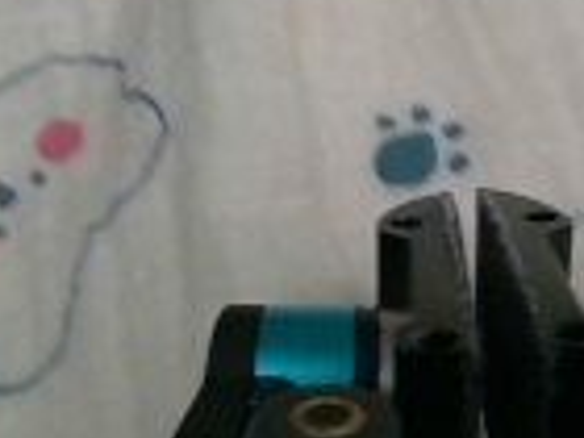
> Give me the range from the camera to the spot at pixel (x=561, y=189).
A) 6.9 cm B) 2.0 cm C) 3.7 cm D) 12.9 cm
D)
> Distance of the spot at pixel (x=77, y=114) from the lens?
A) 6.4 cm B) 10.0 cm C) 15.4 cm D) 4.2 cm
C)
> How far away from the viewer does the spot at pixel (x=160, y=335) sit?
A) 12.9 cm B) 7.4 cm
A)
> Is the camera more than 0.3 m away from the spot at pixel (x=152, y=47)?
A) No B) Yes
A)
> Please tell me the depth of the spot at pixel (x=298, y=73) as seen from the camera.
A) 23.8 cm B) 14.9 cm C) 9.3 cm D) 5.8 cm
B)
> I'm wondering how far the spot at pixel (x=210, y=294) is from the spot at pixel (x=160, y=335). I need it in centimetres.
0.9 cm
